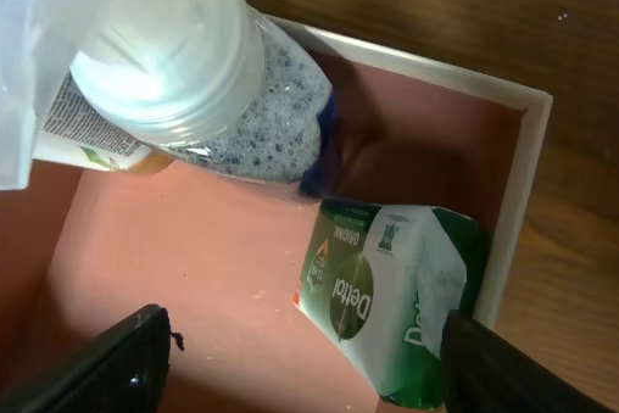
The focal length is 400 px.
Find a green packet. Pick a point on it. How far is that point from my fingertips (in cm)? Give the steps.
Where the fingertips would meet: pixel (300, 340), depth ≈ 9.5 cm
Green packet: pixel (395, 258), depth ≈ 11.4 cm
Ahead = object depth - fingertip depth = 11.4 - 9.5 = 1.9 cm
Right of the fingertips ≈ 2.7 cm
Down from the fingertips ≈ -1.7 cm
Distance = √(ahead² + right² + down²) = √(1.9² + 2.7² + (-1.7)²) = 3.7 cm
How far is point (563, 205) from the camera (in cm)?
19.2
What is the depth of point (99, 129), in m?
0.147
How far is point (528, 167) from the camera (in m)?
0.108
